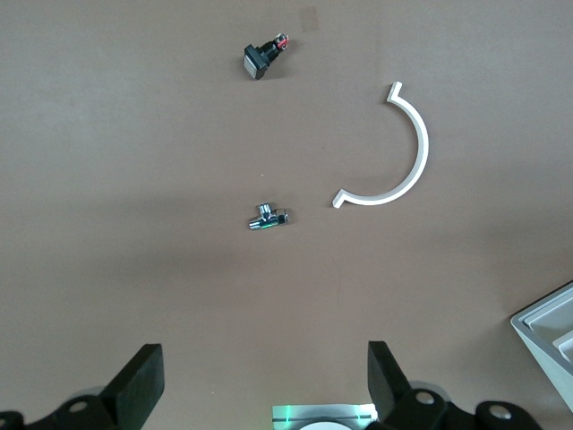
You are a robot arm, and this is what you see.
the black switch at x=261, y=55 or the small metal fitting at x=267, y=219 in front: black switch
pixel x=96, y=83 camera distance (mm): 497
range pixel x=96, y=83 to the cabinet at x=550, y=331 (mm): 786
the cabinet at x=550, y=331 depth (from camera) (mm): 543
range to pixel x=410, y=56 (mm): 479
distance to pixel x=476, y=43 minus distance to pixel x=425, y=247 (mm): -79
